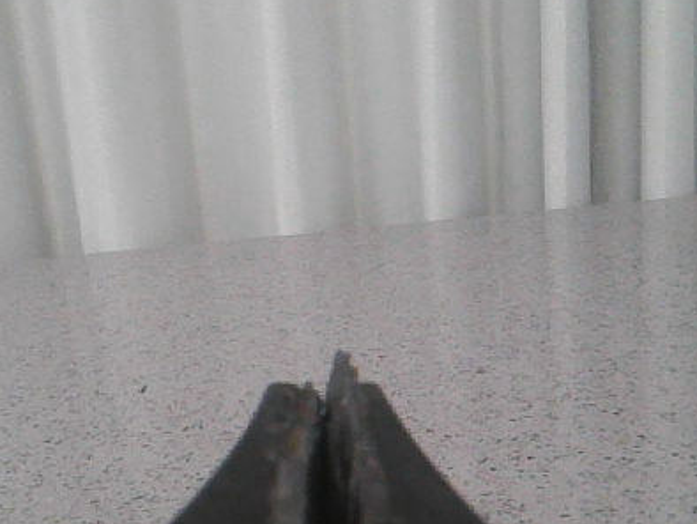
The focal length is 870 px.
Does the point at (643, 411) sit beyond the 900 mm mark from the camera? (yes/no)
no
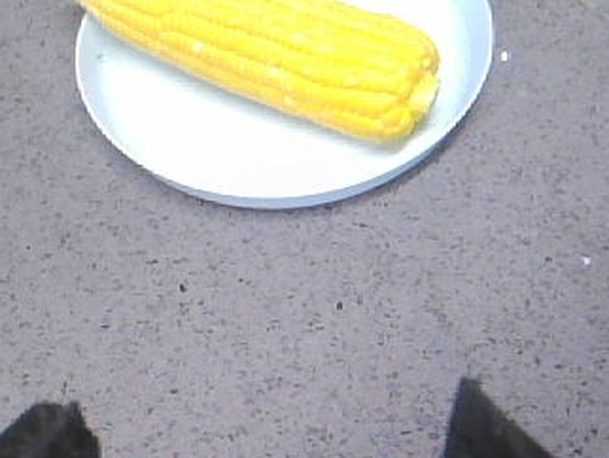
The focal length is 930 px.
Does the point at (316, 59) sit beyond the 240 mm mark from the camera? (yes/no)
yes
